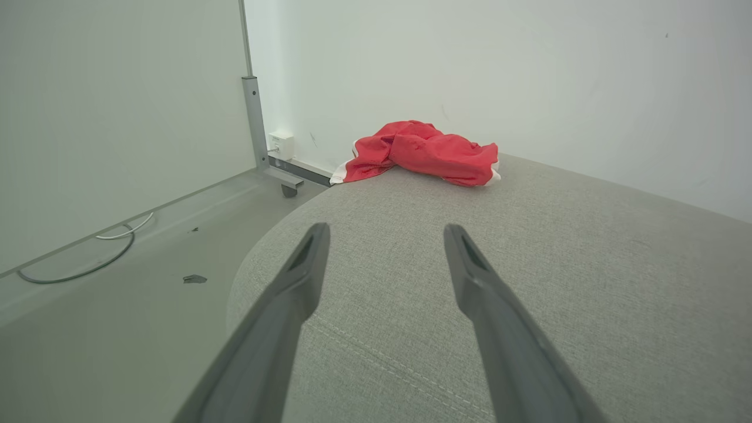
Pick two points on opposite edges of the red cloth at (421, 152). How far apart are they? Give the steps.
Actual size ≈ 20.8 cm
Opposite edges: (353, 151), (497, 154)
Apparent size = sqrt((497 - 353)^2 + (154 - 151)^2) = 144 px
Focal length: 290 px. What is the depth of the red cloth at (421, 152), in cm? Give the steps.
Distance = focal length * actual size / apparent size = 290 * 20.8 / 144 = 41.9 cm
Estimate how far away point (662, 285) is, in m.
0.253
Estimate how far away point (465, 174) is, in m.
0.373
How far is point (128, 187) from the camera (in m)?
0.722
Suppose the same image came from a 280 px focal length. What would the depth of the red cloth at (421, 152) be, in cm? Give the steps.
Distance = focal length * actual size / apparent size = 280 * 20.8 / 144 = 40.4 cm
